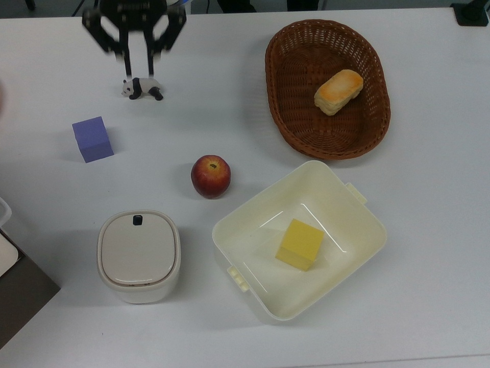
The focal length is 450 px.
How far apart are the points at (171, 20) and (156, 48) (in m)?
0.046
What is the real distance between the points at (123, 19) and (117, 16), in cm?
1.2
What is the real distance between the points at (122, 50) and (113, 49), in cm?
1.4
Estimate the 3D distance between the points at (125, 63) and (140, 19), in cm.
7.8
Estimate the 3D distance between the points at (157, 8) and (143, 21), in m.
0.024
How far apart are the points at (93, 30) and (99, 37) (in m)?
0.012
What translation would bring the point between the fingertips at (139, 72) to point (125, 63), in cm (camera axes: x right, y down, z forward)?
-1.6, -0.6, -2.7
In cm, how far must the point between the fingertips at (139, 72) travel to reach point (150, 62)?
3.2
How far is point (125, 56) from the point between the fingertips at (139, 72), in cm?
4.1
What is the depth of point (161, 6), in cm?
57.5
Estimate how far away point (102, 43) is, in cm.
60.7
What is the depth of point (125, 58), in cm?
63.0
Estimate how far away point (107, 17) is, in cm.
57.9
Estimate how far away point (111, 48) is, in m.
0.614
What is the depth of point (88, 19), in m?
0.577
